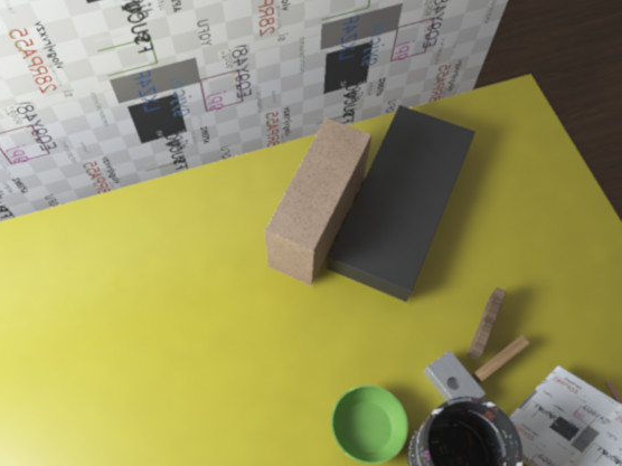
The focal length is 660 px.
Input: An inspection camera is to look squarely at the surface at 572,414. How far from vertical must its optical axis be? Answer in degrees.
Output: 28 deg
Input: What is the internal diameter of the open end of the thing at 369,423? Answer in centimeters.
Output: 8.2 centimetres
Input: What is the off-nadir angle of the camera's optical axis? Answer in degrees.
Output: 25 deg
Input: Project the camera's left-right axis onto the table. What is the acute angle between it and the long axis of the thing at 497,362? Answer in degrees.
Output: 37 deg
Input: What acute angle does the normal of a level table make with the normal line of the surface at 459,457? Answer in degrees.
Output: 0 deg
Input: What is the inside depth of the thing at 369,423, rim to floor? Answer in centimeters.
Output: 2.6 centimetres
